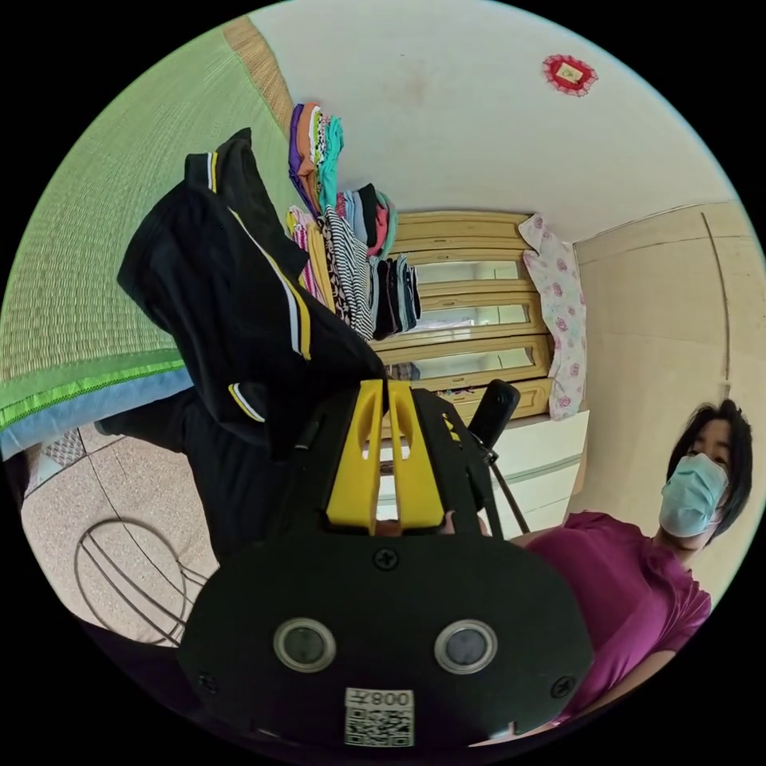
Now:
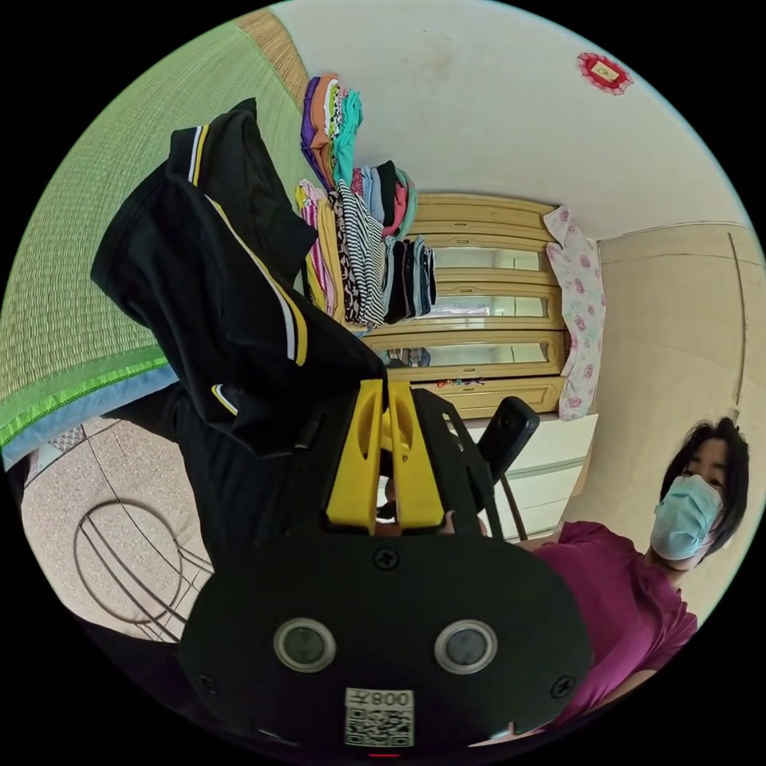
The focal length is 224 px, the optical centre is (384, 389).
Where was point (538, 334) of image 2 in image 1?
[522, 339]
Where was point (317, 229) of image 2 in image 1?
[308, 251]
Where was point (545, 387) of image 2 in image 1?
[534, 390]
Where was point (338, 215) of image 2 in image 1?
[327, 238]
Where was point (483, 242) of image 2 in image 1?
[462, 256]
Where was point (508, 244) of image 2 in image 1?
[487, 256]
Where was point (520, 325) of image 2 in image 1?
[504, 333]
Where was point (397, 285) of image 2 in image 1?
[383, 302]
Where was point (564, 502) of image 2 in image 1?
[565, 501]
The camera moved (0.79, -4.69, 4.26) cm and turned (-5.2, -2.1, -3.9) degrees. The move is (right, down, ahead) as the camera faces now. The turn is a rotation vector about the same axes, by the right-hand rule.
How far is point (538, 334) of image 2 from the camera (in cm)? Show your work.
In image 1: (522, 339)
Lens distortion: too large to triangulate
Estimated depth: about 180.9 cm
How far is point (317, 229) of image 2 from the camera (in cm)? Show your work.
In image 1: (308, 251)
Lens distortion: too large to triangulate
Estimated depth: about 58.7 cm
